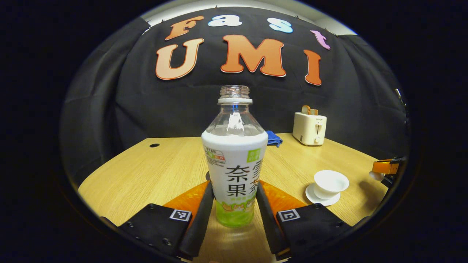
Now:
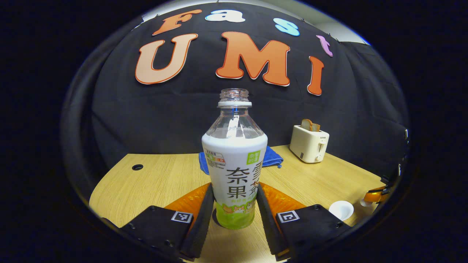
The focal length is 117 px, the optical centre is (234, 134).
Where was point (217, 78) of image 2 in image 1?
[222, 73]
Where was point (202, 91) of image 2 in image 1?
[210, 84]
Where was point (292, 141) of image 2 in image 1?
[294, 128]
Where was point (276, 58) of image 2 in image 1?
[271, 54]
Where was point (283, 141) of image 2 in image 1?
[286, 128]
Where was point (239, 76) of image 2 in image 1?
[240, 70]
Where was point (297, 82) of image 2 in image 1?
[294, 73]
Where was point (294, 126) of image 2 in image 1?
[295, 113]
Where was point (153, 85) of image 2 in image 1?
[171, 80]
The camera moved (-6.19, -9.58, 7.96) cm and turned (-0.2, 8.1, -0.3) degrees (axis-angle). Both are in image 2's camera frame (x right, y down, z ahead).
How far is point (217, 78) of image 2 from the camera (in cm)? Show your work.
In image 1: (222, 73)
Lens distortion: too large to triangulate
Estimated depth ≈ 42.7 cm
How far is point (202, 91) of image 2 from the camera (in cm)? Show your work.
In image 1: (210, 84)
Lens distortion: too large to triangulate
Estimated depth ≈ 43.5 cm
